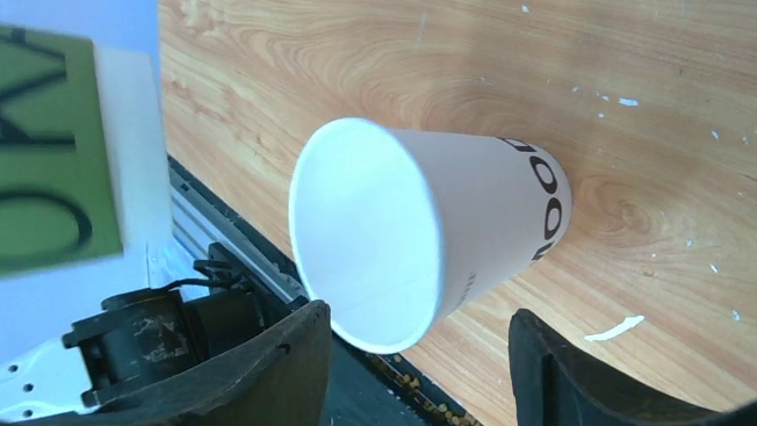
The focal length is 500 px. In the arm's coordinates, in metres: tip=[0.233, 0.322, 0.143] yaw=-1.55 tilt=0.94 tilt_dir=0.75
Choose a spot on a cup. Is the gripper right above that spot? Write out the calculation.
Cup: at (431, 209)
Going straight down, the gripper lands at: (604, 244)
Offset right in the picture ≈ -0.006 m
Offset up in the picture ≈ 0.029 m
Picture right, in the arm's axes = (cos(yaw), sin(yaw)) = (cos(-1.55), sin(-1.55)) = (0.021, -1.000)
Picture up, in the arm's axes = (-sin(yaw), cos(yaw)) = (1.000, 0.021)
Move = offset right × picture right + offset up × picture up = -0.006 × (0.021, -1.000) + 0.029 × (1.000, 0.021) = (0.029, 0.007) m
New position = tip + move = (0.233, 0.322) + (0.029, 0.007) = (0.262, 0.329) m
Length of the move = √(0.029² + 0.007²) = 0.030 m
Lined up (within 0.02 m)? 0.030 ≥ 0.02, so no
